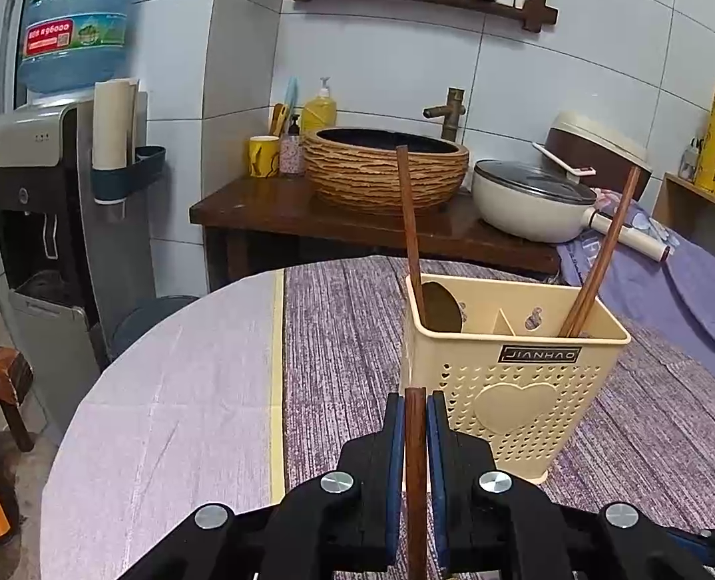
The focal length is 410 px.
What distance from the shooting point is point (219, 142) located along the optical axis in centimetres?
89.6

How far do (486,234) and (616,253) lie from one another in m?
0.280

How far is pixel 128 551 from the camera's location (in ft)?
0.690

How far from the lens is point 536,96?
39.61 inches

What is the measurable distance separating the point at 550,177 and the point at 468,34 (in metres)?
0.514

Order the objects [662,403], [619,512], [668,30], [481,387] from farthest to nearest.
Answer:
[668,30] → [662,403] → [481,387] → [619,512]

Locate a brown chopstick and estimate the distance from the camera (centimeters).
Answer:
(416,523), 10.4 centimeters

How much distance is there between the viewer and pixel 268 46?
3.284ft

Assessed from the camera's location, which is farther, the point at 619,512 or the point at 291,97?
the point at 291,97

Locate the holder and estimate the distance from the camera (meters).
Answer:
(514, 384), 0.229 meters

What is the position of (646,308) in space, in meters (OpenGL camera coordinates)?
(0.563, -0.036, -0.658)

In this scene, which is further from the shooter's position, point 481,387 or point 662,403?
point 662,403

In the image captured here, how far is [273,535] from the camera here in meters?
0.063

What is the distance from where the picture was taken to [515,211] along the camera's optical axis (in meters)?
0.752

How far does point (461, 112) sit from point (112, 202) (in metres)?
0.883

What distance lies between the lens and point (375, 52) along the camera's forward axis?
1026 millimetres

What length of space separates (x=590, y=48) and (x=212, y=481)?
1.315 meters

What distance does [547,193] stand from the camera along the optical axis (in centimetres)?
70.8

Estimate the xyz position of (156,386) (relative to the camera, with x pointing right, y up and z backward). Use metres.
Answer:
(-0.201, -0.091, -0.359)
